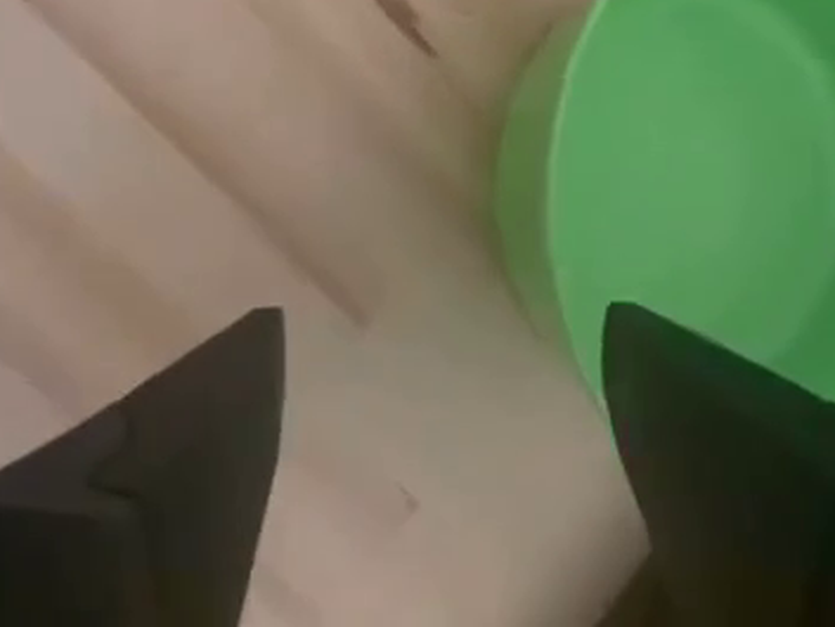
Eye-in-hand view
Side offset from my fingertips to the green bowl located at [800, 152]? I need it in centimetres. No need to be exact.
Right by 9 cm.
